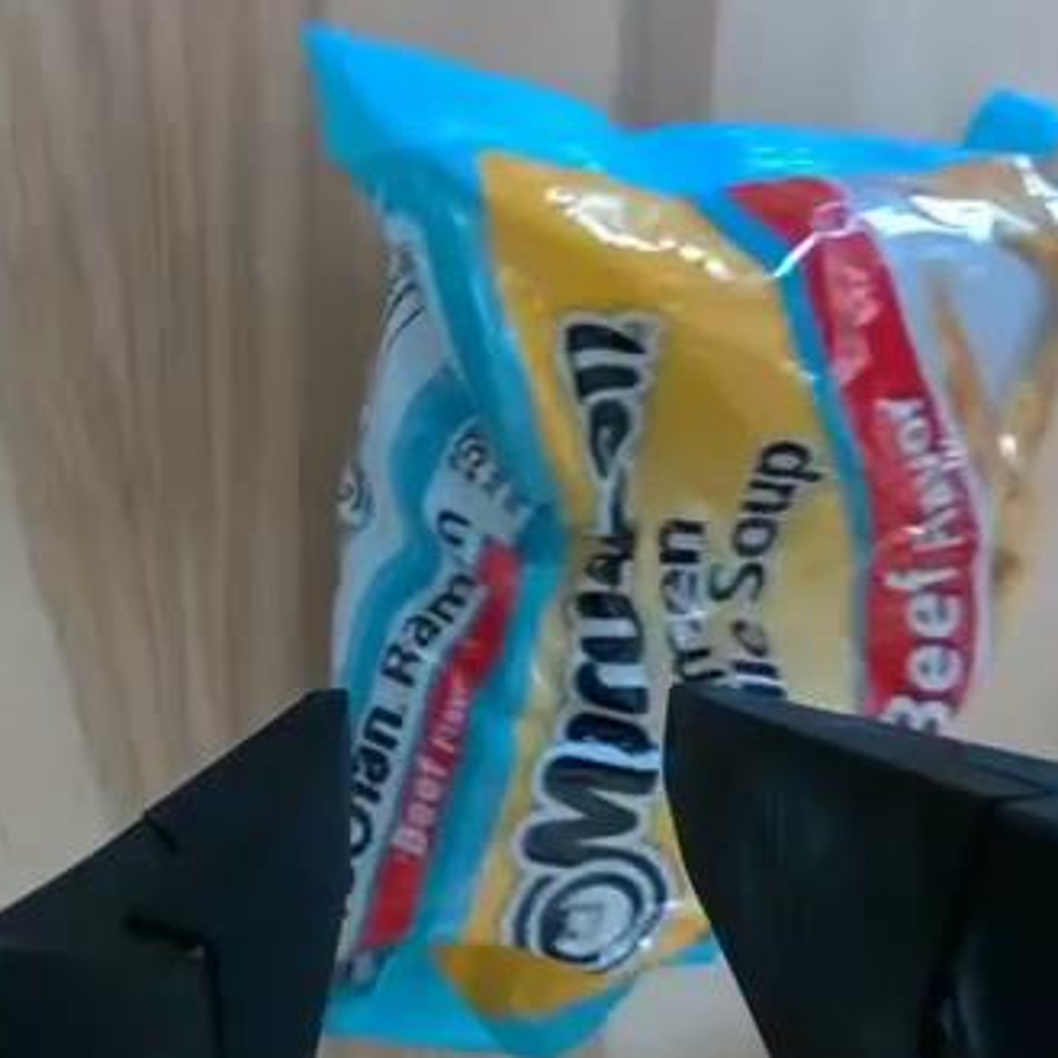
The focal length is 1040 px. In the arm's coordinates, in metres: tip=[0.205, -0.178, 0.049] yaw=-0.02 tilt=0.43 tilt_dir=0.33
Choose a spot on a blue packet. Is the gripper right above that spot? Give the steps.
Blue packet: pixel (660, 612)
Spot straight below the gripper: (462, 705)
Offset right in the picture: about 0.024 m
Offset up in the picture: about 0.008 m
Picture right, in the arm's axes = (cos(yaw), sin(yaw)) = (cos(-0.02), sin(-0.02)) = (1.000, -0.020)
Picture up, in the arm's axes = (-sin(yaw), cos(yaw)) = (0.020, 1.000)
Move = offset right * picture right + offset up * picture up = 0.024 * (1.000, -0.020) + 0.008 * (0.020, 1.000) = (0.024, 0.008) m
New position = tip + move = (0.205, -0.178) + (0.024, 0.008) = (0.229, -0.170) m
Distance to move = sqrt(0.024^2 + 0.008^2) = 0.025 m
Lined up (within 0.02 m)? 0.025 >= 0.02, so no
